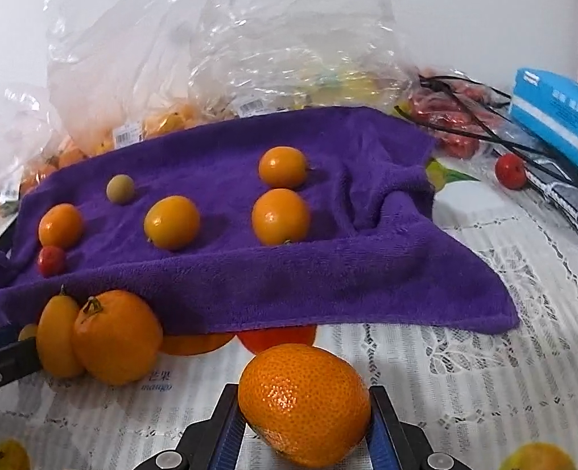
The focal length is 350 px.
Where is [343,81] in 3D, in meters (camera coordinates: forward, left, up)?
(0.286, -0.046, 0.138)

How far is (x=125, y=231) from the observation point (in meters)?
0.25

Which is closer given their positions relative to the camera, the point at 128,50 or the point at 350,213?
the point at 350,213

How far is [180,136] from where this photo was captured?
0.32 metres

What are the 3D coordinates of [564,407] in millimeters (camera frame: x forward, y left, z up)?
(97, -114, -64)

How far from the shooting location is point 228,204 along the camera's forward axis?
25.0cm

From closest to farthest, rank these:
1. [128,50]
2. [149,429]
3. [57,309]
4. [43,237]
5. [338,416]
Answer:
[338,416], [149,429], [57,309], [43,237], [128,50]

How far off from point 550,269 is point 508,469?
11.9 centimetres

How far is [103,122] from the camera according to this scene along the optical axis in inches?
14.81

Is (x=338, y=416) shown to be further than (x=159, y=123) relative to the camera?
No

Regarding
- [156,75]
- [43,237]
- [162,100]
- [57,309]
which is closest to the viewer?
[57,309]

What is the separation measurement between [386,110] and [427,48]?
22.4 centimetres

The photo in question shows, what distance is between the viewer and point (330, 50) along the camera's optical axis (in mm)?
274

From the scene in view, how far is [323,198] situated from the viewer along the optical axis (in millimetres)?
233

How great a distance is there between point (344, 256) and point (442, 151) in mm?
199

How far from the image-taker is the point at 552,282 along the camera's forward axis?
0.15 m

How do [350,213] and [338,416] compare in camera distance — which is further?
[350,213]

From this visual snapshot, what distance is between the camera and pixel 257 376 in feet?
0.32

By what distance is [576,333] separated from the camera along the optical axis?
12.2cm

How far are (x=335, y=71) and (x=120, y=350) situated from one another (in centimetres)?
27.1

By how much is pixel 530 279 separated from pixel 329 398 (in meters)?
0.14

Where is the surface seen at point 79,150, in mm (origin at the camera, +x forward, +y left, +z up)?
(411, 283, 129)

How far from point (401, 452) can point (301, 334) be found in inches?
3.47
